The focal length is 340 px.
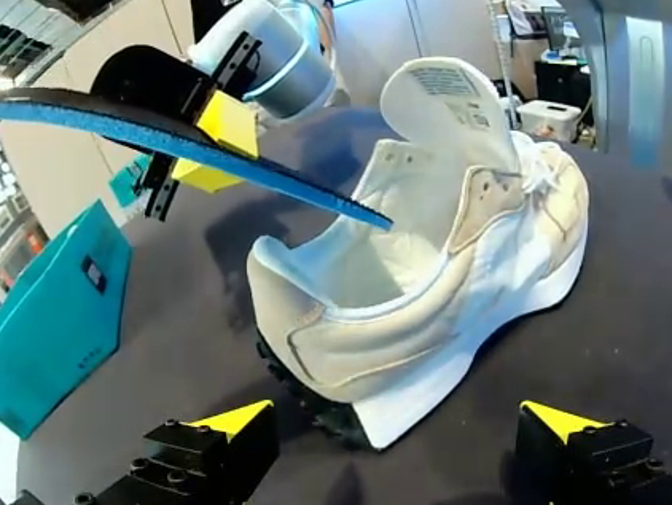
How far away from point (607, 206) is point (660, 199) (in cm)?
7.3

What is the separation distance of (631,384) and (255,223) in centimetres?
46.1

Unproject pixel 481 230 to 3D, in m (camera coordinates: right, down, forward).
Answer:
(0.067, -0.011, 0.145)

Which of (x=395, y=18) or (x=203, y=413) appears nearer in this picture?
(x=203, y=413)

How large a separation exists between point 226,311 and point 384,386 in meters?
0.223

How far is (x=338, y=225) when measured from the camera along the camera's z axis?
0.195 m

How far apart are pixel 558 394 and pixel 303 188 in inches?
6.92

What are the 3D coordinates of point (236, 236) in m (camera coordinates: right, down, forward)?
(-0.141, -0.024, 0.463)

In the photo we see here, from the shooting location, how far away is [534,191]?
0.601 ft

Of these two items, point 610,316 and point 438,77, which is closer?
point 438,77

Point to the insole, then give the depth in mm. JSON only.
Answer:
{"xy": [132, 129], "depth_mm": 70}

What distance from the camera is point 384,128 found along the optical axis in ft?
2.021

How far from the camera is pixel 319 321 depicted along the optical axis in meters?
0.133

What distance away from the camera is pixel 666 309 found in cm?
14.8

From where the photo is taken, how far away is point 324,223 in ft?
1.305

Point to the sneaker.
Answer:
[433, 257]

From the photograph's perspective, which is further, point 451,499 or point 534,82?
point 534,82

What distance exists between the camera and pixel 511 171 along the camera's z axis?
0.509ft

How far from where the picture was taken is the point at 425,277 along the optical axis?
0.139 m
